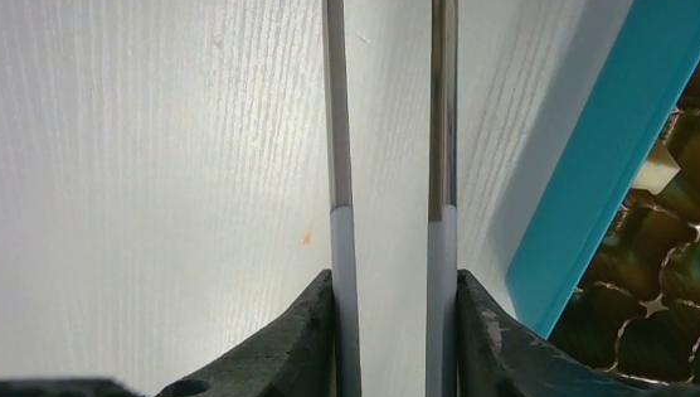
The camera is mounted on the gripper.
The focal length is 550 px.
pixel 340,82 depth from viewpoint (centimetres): 23.9
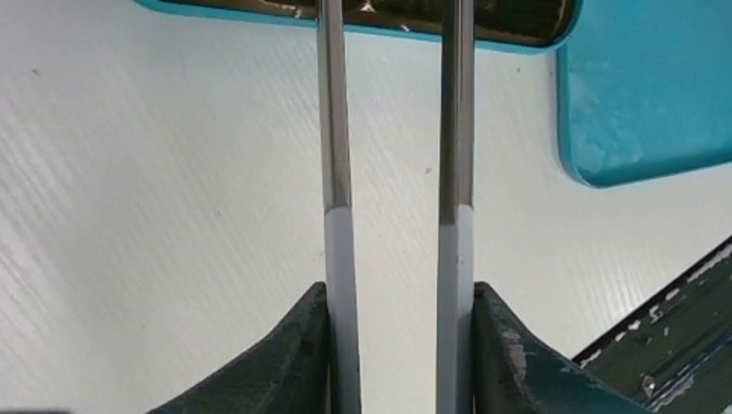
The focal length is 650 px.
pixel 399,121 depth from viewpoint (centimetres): 30.8
